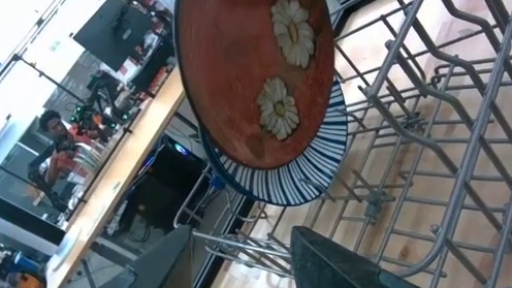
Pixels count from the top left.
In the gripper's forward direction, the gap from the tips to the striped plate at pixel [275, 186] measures 0.227 m.
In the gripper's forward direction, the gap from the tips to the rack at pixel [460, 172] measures 0.075 m.
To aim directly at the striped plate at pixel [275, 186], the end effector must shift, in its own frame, down.
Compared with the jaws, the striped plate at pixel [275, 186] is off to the right.
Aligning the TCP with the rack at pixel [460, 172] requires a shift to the right.
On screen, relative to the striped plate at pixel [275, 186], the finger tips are lower.
